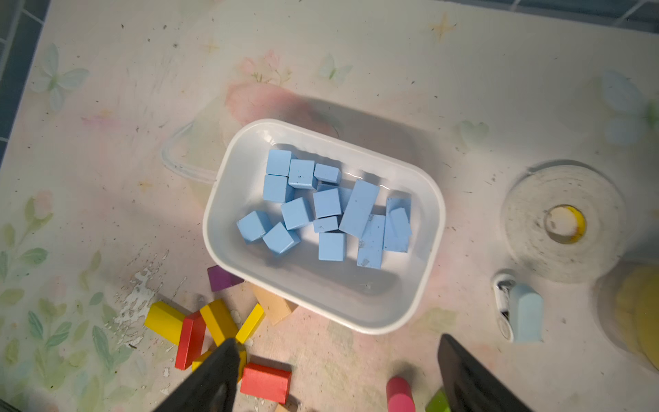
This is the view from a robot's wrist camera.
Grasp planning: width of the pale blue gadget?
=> 4.8 cm.
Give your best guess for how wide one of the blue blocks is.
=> 3.2 cm.
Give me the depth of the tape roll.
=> 26.6 cm.
